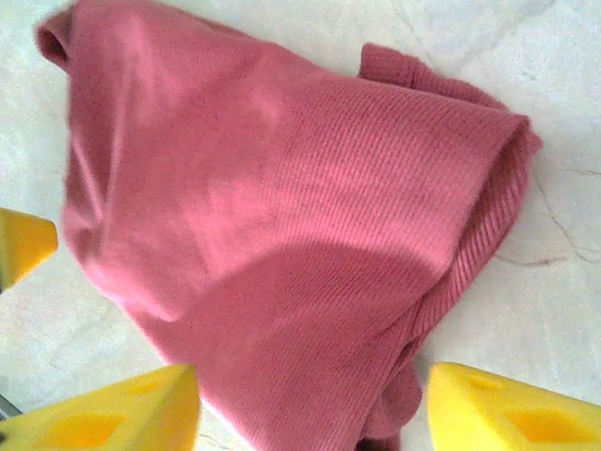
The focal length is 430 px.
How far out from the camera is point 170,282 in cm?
19.9

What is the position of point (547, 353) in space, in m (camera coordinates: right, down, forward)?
(0.083, 0.043, 0.142)

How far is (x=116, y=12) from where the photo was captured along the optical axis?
0.192 meters

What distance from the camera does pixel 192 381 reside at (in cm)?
9.0

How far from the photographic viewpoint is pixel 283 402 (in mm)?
163

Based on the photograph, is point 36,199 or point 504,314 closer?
point 504,314

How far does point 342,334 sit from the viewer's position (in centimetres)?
15.3

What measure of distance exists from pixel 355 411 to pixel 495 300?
0.206 ft

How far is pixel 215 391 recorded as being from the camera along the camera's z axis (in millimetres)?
183

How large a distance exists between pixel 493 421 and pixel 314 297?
0.094 meters

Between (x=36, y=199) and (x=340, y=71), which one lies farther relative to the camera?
(x=36, y=199)

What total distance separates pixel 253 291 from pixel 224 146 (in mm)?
58

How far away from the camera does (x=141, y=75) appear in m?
0.188

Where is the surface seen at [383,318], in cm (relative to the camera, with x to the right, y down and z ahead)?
(2.8, 3.2, 14.7)

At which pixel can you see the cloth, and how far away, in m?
[288, 203], 0.146 m

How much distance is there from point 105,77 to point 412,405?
0.201 m

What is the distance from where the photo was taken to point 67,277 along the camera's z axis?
1.029 feet

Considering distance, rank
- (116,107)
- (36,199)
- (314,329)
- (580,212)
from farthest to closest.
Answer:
(36,199) > (116,107) > (314,329) > (580,212)
